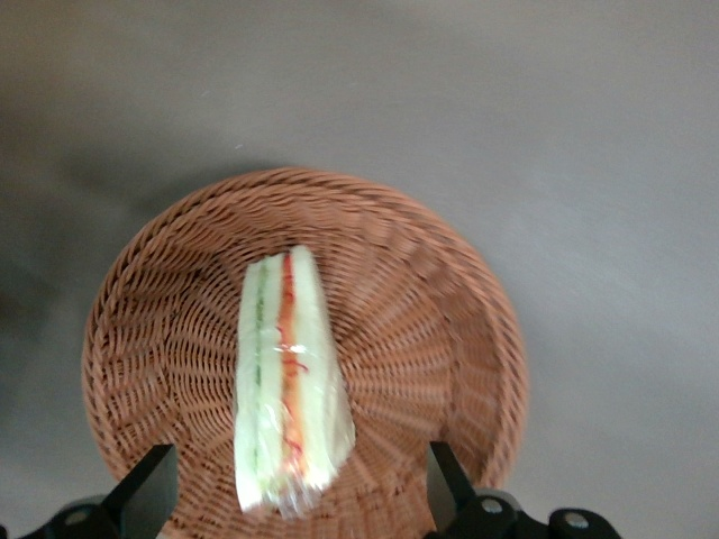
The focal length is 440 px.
**Judge whether point (575, 364) lies more than 70 cm away from the camera.
a) No
b) Yes**
a

**Estimate the camera's range to point (454, 297).
a) 15 cm
b) 29 cm
c) 8 cm**
b

**So how far away from us is point (155, 419) in this picture?
a) 122 cm
b) 62 cm
c) 31 cm**
c

**Can you tell how far point (29, 104) is from the camera?
a) 22 cm
b) 44 cm
c) 31 cm**
c

**How far is point (475, 476) from me, looking through this camera?
a) 14 cm
b) 10 cm
c) 29 cm
d) 20 cm**
c

**Could you work out the distance between point (591, 387) and point (128, 423)?
a) 56 cm
b) 34 cm**
b

**How far would I have to move to get from point (155, 419) to point (454, 297) in a straight line?
a) 23 cm
b) 16 cm**
a

